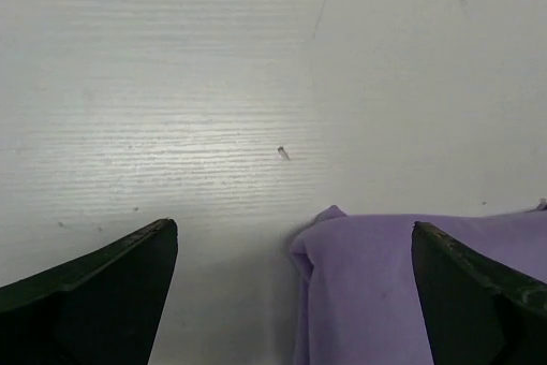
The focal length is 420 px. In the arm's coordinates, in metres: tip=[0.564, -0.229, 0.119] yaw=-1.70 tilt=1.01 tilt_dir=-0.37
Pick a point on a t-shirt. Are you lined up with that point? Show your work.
T-shirt: at (371, 319)
Where the gripper would land if lowered straight down: (238, 225)
Gap right in the image ≈ 0.069 m
Gap up in the image ≈ -0.052 m
Image right, in the arm's axes = (cos(yaw), sin(yaw)) = (cos(-1.70), sin(-1.70)) = (-0.129, -0.992)
Image up, in the arm's axes = (-sin(yaw), cos(yaw)) = (0.992, -0.129)
Move = gap right × image right + gap up × image up = 0.069 × (-0.129, -0.992) + (-0.052) × (0.992, -0.129) = (-0.060, -0.062) m
New position = tip + move = (0.564, -0.229) + (-0.060, -0.062) = (0.504, -0.291) m
Distance to move = √((-0.060)² + (-0.062)²) = 0.086 m
Lined up (within 0.02 m)? 0.086 ≥ 0.02, so no
